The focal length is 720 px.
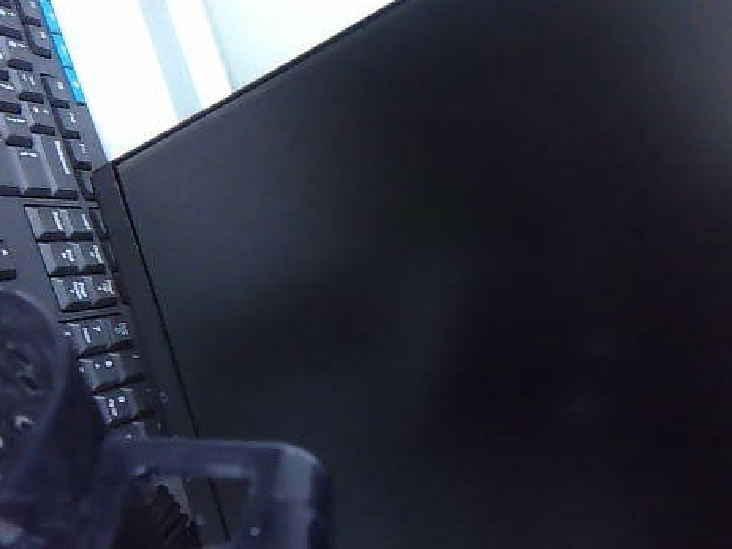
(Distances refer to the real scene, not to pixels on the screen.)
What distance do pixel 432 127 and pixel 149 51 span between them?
24.1cm

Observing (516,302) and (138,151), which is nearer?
(516,302)

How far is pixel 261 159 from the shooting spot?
0.296m

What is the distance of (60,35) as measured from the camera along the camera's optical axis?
0.446 meters

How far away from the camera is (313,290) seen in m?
0.286

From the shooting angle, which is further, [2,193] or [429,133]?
[2,193]

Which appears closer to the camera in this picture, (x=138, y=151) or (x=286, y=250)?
(x=286, y=250)

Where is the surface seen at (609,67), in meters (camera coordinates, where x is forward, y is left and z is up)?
(0.241, -0.081, 0.069)

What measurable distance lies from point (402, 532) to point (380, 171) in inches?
5.38

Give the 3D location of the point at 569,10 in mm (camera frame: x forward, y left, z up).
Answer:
(246, -70, 90)

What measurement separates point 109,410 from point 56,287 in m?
0.067

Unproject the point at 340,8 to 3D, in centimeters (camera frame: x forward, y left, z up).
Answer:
(39.7, 1.4, 14.4)

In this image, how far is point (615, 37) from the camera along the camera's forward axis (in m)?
0.240

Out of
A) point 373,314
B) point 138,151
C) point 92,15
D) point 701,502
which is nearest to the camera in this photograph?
point 701,502

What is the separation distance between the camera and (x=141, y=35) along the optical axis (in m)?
0.437

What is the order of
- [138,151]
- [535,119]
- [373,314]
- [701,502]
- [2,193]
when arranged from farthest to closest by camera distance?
[2,193] > [138,151] > [373,314] > [535,119] > [701,502]

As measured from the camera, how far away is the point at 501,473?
253 millimetres

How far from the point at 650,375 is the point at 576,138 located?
8.3 cm

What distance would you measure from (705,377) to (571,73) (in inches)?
4.34

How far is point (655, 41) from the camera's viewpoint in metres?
0.235

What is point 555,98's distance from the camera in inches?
9.74

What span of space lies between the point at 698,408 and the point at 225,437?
0.184 meters

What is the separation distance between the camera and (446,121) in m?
0.263
